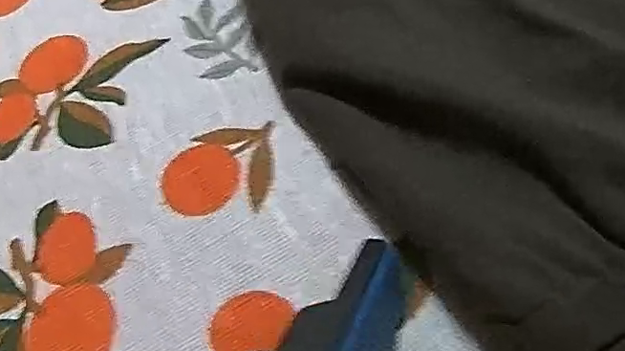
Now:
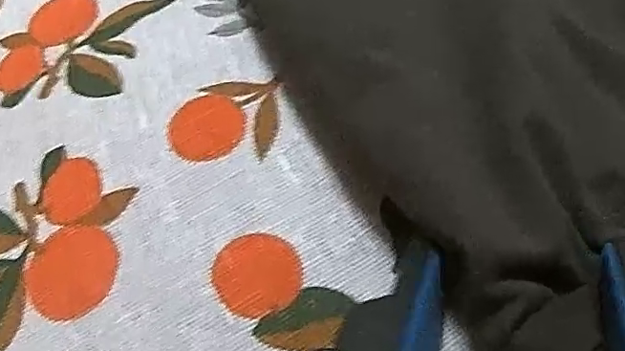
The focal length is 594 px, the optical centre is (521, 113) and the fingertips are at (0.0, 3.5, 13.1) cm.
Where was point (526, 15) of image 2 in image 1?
[539, 35]
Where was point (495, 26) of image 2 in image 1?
[507, 49]
